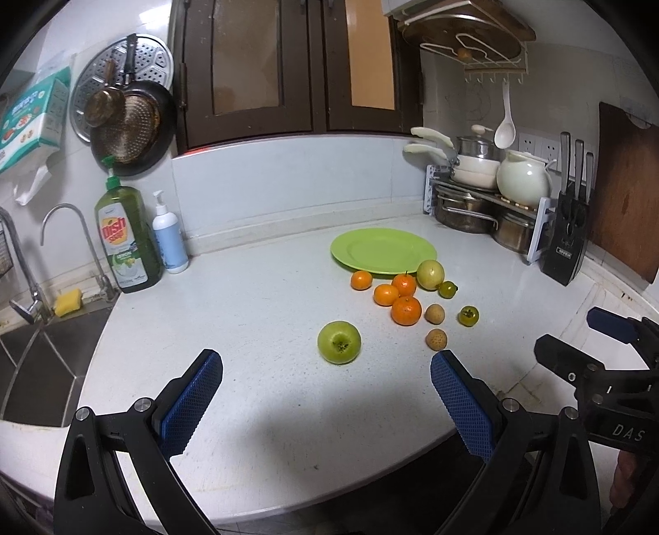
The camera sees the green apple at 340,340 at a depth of 11 inches.
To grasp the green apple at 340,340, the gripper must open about 2 inches.
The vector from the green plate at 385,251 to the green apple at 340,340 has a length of 12 inches.
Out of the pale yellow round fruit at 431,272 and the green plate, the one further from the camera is the green plate.
